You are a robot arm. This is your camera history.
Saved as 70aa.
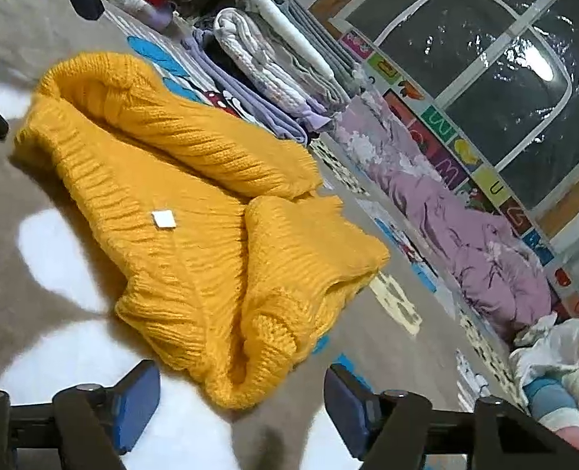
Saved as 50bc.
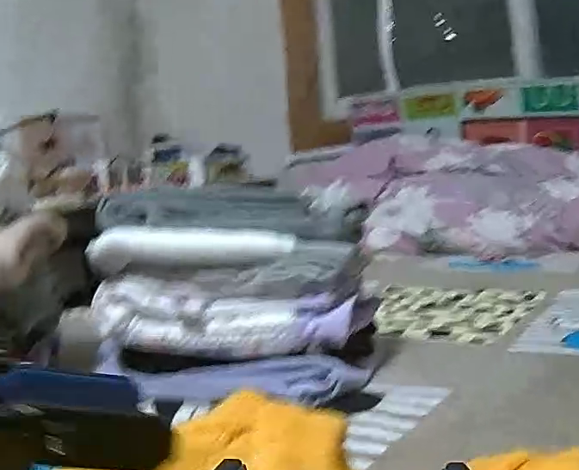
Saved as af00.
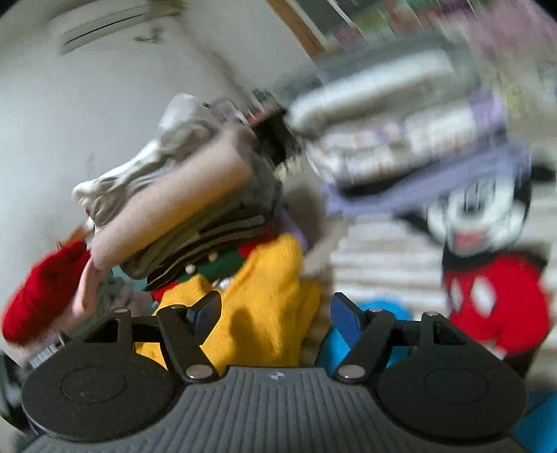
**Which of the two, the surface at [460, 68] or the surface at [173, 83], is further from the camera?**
surface at [173, 83]

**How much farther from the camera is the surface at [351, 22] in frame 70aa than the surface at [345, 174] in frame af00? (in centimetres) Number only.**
169

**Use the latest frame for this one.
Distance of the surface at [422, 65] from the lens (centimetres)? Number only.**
20

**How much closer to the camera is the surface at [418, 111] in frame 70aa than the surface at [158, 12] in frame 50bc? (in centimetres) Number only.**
56

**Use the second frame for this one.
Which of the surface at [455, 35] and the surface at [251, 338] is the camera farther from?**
surface at [455, 35]

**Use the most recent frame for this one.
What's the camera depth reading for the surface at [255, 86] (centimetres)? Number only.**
186

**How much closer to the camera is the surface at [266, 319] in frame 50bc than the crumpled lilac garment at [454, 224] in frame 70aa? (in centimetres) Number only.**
103

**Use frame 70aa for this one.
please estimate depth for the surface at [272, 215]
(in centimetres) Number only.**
27

